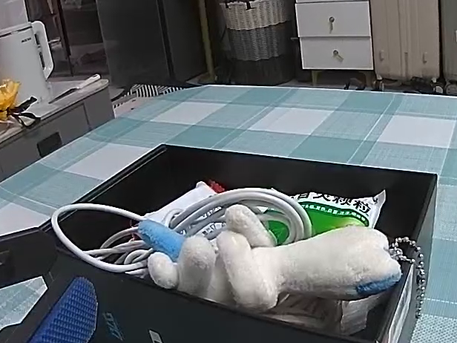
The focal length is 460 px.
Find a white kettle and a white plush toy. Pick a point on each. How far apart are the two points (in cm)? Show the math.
White kettle: pixel (20, 47), depth: about 102.6 cm
White plush toy: pixel (242, 269), depth: about 15.3 cm
Gap in the image plane: about 74.2 cm
Depth gap = 102.6 - 15.3 = 87.3 cm
Distance = sqrt(gap in the image plane^2 + depth gap^2) = sqrt(74.2^2 + 87.3^2) = 114.6 cm
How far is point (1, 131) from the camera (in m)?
0.89
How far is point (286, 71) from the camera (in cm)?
220.6
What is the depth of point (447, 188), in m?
0.35
